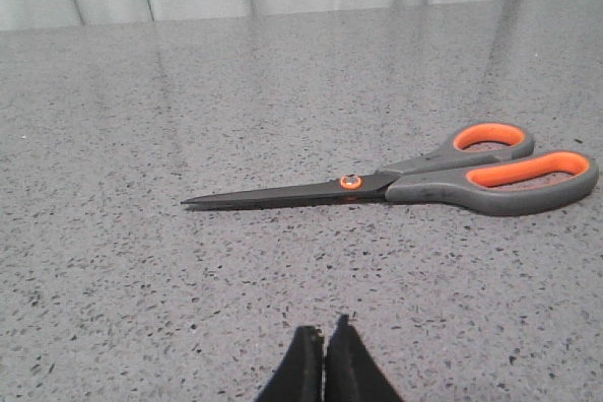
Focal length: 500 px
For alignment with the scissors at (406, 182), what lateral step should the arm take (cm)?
Right: 4.2 centimeters.
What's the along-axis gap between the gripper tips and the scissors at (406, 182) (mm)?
139 millimeters.
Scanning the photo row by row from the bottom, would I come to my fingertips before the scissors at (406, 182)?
Yes.
